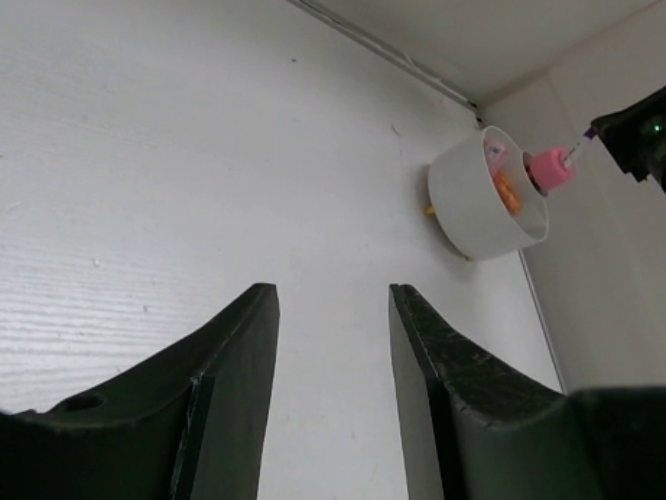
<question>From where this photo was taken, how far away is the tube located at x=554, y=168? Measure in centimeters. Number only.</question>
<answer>61</answer>
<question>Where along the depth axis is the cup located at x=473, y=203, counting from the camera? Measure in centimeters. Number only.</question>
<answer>62</answer>
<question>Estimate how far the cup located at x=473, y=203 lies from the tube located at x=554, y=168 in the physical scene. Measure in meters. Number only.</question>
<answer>0.10</answer>
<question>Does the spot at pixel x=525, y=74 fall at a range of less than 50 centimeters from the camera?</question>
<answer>nope</answer>
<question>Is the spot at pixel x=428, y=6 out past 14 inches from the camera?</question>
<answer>yep</answer>
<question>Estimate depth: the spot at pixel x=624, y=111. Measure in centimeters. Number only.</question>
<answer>58</answer>
